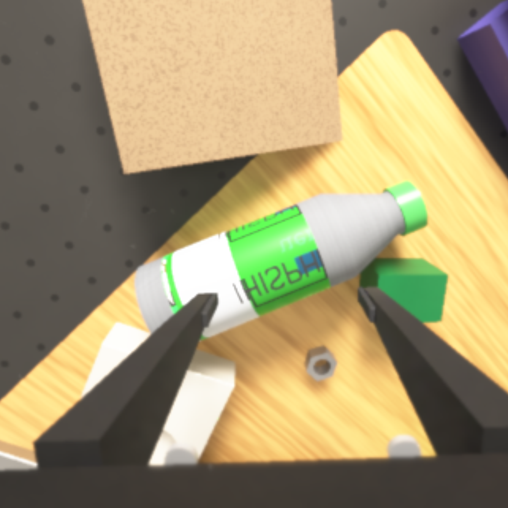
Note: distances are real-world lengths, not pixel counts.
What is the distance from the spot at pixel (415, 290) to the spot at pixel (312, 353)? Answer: about 83 millimetres
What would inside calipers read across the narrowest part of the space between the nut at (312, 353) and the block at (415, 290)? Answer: about 39 millimetres
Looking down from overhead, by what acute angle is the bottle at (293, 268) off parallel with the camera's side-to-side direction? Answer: about 22°
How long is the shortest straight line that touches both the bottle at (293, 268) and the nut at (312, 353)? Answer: about 54 millimetres
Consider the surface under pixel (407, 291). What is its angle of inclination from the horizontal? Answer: about 0°
